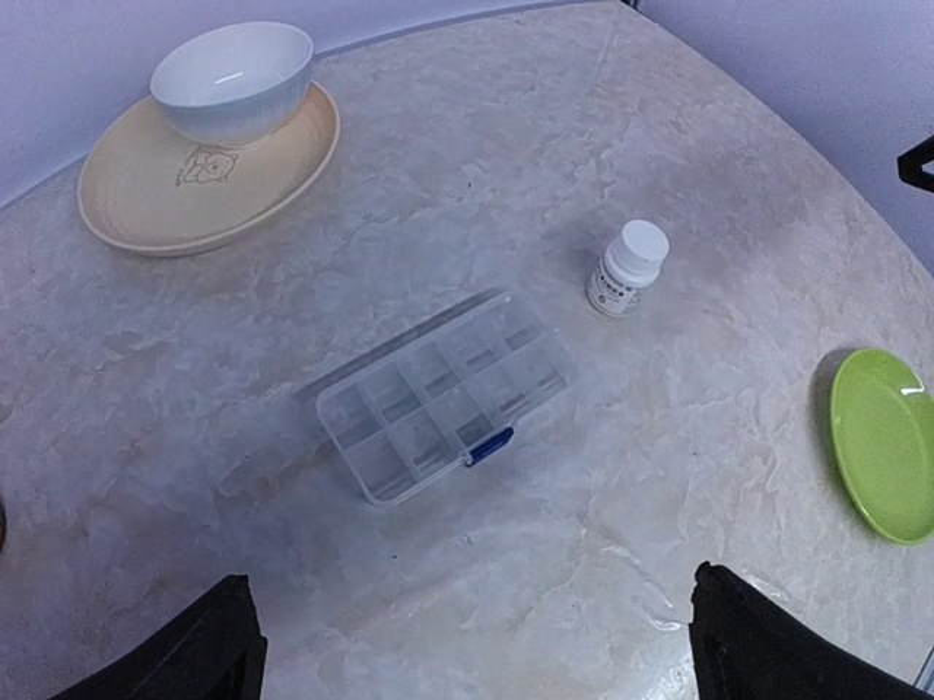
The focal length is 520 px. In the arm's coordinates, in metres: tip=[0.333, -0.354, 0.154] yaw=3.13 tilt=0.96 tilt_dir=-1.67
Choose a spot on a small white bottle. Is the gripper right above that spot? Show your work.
Small white bottle: pixel (631, 263)
Spot straight below the gripper: (436, 608)
Gap right in the picture ≈ 0.101 m
Gap up in the picture ≈ 0.169 m
Picture right, in the arm's axes = (cos(yaw), sin(yaw)) = (cos(3.13), sin(3.13)) = (-1.000, 0.012)
Picture up, in the arm's axes = (-sin(yaw), cos(yaw)) = (-0.012, -1.000)
Move = gap right × picture right + gap up × picture up = 0.101 × (-1.000, 0.012) + 0.169 × (-0.012, -1.000) = (-0.103, -0.168) m
New position = tip + move = (0.333, -0.354) + (-0.103, -0.168) = (0.230, -0.522) m
Distance to move = √((-0.103)² + (-0.168)²) = 0.197 m
Lined up (within 0.02 m)? 0.197 ≥ 0.02, so no
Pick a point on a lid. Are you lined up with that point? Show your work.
Lid: pixel (435, 404)
Spot straight below the gripper: (436, 608)
Gap right in the picture ≈ -0.001 m
Gap up in the picture ≈ 0.105 m
Picture right, in the arm's axes = (cos(yaw), sin(yaw)) = (cos(3.13), sin(3.13)) = (-1.000, 0.012)
Picture up, in the arm's axes = (-sin(yaw), cos(yaw)) = (-0.012, -1.000)
Move = gap right × picture right + gap up × picture up = -0.001 × (-1.000, 0.012) + 0.105 × (-0.012, -1.000) = (0.000, -0.105) m
New position = tip + move = (0.333, -0.354) + (0.000, -0.105) = (0.333, -0.459) m
Distance to move = √(0.000² + (-0.105)²) = 0.105 m
Lined up (within 0.02 m)? 0.105 ≥ 0.02, so no
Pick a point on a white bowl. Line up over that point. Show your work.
White bowl: pixel (235, 80)
Spot straight below the gripper: (436, 608)
Gap right in the picture ≈ -0.165 m
Gap up in the picture ≈ 0.343 m
Picture right, in the arm's axes = (cos(yaw), sin(yaw)) = (cos(3.13), sin(3.13)) = (-1.000, 0.012)
Picture up, in the arm's axes = (-sin(yaw), cos(yaw)) = (-0.012, -1.000)
Move = gap right × picture right + gap up × picture up = -0.165 × (-1.000, 0.012) + 0.343 × (-0.012, -1.000) = (0.161, -0.345) m
New position = tip + move = (0.333, -0.354) + (0.161, -0.345) = (0.494, -0.699) m
Distance to move = √(0.161² + (-0.345)²) = 0.381 m
Lined up already (within 0.02 m)? 0.381 ≥ 0.02, so no
